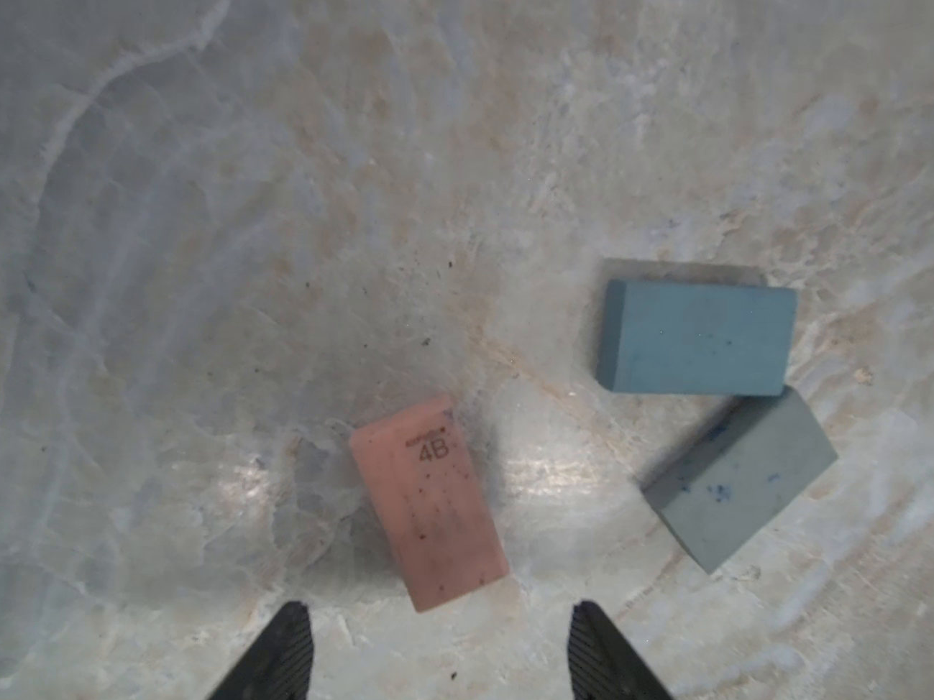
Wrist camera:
(1) the pink eraser at 421,481 how wide
1: 44 millimetres
2: 13 millimetres
3: 24 millimetres
Solution: 3
(2) Would the grey eraser at 766,451 go between two walls 60 millimetres apart?
1: Yes
2: No
Solution: 1
(3) Compared to 40 millimetres, is the blue eraser at 685,337 wider?
1: No
2: Yes
Solution: 1
(4) Along the viewing direction, how far away is the pink eraser at 421,481?
1: 110 millimetres
2: 17 millimetres
3: 59 millimetres
4: 32 millimetres
Solution: 1
